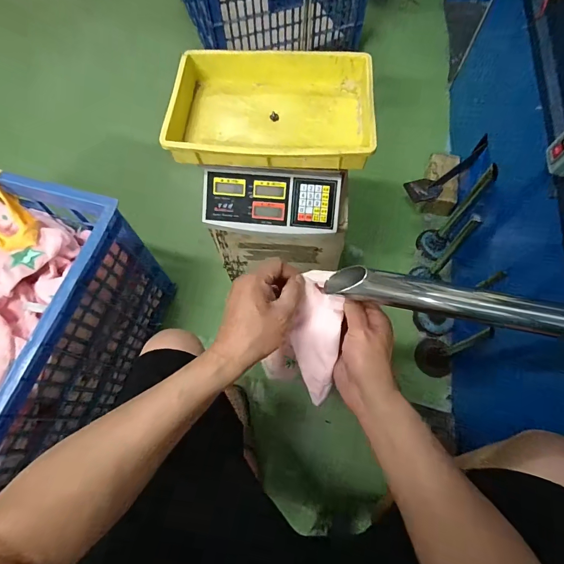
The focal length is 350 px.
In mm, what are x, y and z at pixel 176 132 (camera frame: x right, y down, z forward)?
(-198, -284, 646)

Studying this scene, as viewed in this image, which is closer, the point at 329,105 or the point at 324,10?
the point at 329,105

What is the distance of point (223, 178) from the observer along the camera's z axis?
0.662 meters

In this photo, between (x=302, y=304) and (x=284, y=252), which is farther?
(x=284, y=252)

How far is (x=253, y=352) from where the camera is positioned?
1.169 feet

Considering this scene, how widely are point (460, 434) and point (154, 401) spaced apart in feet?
2.684

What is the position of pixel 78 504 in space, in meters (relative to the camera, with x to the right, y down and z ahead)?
(-0.169, 0.184, 0.303)

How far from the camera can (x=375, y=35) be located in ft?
5.723

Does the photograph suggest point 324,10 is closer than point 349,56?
No

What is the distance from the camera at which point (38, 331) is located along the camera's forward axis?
59.5 centimetres

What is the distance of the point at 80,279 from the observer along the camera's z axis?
2.141 ft

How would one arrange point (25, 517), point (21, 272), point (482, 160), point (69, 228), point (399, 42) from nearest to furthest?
point (25, 517) < point (21, 272) < point (69, 228) < point (482, 160) < point (399, 42)

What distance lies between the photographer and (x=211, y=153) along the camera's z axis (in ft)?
1.966

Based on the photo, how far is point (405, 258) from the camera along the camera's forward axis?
109.1cm

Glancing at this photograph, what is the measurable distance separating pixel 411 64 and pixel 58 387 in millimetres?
2029

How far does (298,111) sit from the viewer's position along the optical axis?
661 mm

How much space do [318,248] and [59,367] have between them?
0.574 meters

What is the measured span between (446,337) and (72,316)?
3.039ft

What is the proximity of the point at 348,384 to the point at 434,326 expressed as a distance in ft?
2.243

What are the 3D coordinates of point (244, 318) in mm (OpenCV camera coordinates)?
(-38, 37, 356)

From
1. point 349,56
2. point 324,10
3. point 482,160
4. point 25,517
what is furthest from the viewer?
point 324,10

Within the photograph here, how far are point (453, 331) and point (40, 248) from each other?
1046 mm

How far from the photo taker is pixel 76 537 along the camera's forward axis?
0.971 feet
